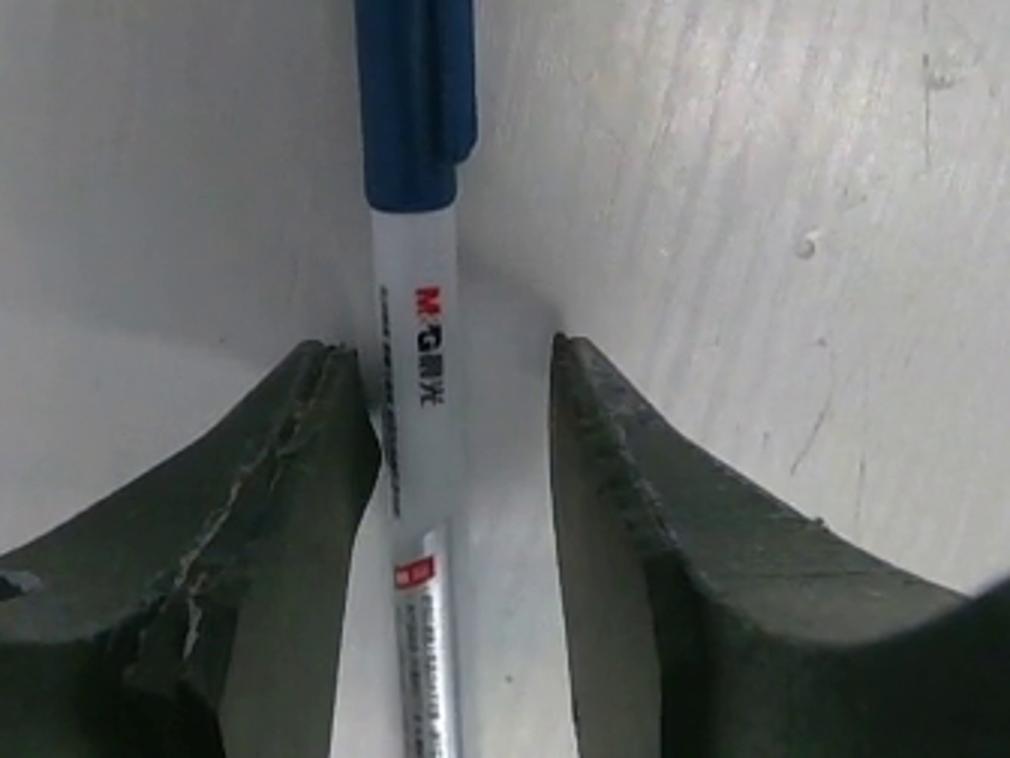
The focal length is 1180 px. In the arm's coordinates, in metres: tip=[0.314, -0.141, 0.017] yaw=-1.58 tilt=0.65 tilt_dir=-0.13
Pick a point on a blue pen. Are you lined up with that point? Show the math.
Blue pen: pixel (413, 296)
Going straight down, the gripper lands at: (450, 365)
Error right in the picture ≈ -0.004 m
Error up in the picture ≈ 0.010 m
Picture right, in the arm's axes = (cos(yaw), sin(yaw)) = (cos(-1.58), sin(-1.58)) = (-0.009, -1.000)
Picture up, in the arm's axes = (-sin(yaw), cos(yaw)) = (1.000, -0.009)
Move = error right × picture right + error up × picture up = -0.004 × (-0.009, -1.000) + 0.010 × (1.000, -0.009) = (0.010, 0.004) m
Goal = tip + move = (0.314, -0.141) + (0.010, 0.004) = (0.324, -0.137) m
Length of the move = √(0.010² + 0.004²) = 0.011 m
Lined up (within 0.02 m)? 0.011 < 0.02, so yes
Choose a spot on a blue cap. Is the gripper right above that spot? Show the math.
Blue cap: pixel (410, 31)
Going straight down, the gripper lands at: (450, 365)
Error right in the picture ≈ -0.004 m
Error up in the picture ≈ 0.042 m
Picture right, in the arm's axes = (cos(yaw), sin(yaw)) = (cos(-1.58), sin(-1.58)) = (-0.009, -1.000)
Picture up, in the arm's axes = (-sin(yaw), cos(yaw)) = (1.000, -0.009)
Move = error right × picture right + error up × picture up = -0.004 × (-0.009, -1.000) + 0.042 × (1.000, -0.009) = (0.042, 0.004) m
Goal = tip + move = (0.314, -0.141) + (0.042, 0.004) = (0.356, -0.137) m
Length of the move = √(0.042² + 0.004²) = 0.042 m
Lined up (within 0.02 m)? 0.042 ≥ 0.02, so no
